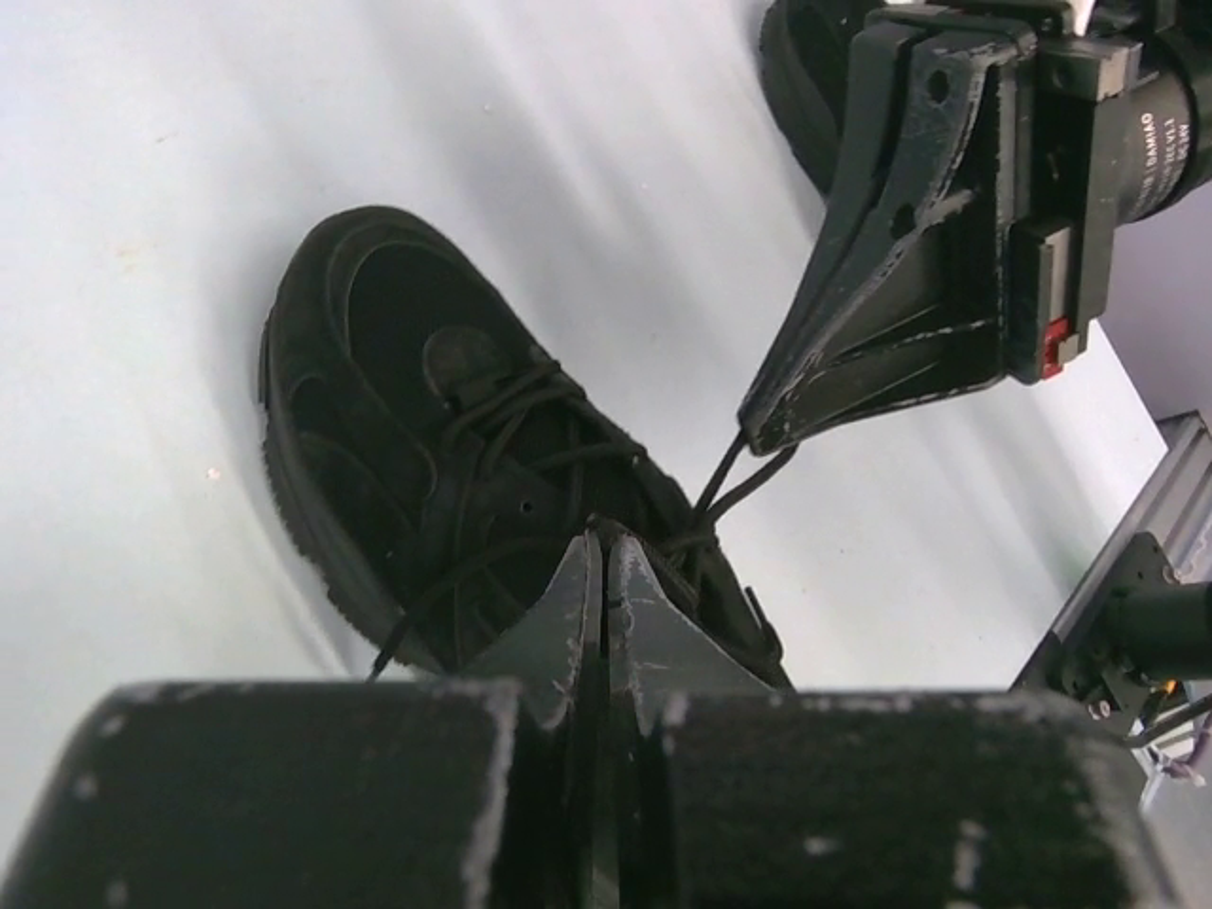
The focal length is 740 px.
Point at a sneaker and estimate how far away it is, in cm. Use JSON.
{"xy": [408, 408], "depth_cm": 23.2}
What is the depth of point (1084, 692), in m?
0.466
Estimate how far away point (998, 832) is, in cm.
3.1
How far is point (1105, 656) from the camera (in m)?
0.488
